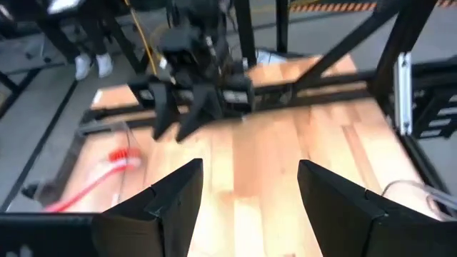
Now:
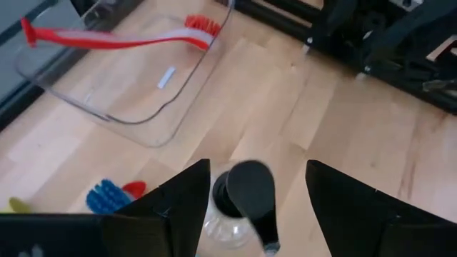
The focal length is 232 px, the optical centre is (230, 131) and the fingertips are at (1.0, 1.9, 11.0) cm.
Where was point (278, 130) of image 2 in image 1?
[207, 190]
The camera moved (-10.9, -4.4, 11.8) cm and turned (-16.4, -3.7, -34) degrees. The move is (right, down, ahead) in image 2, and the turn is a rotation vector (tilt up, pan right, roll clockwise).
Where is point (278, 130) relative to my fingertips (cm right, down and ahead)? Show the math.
Match in image 1: (207, 190)
Lens distortion: small
Corrected for the turn = (207, 190) rotated by (16.4, 3.7, 34) degrees = (212, 108)
Disparity in x = 212 - 278 = -66 px
Pixels from centre = 212 - 230 = -18 px
Depth = (focal length × move right - pixels from centre × move ahead) / disparity = (232 × (-10.9) - (-18) × 11.8) / (-66) = (-2528.8 - (-212.4)) / (-66) = -2316.4 / (-66) = 35.1 cm
Right of the camera ≈ 7.2 cm
Down from the camera ≈ 0.0 cm
From the fingertips = (right, down, depth) - fingertips = (7.2, 0.0, 35.1) - (1.0, 1.9, 11.0) = (6.2, -1.9, 24.1) cm
Between the fingers? no
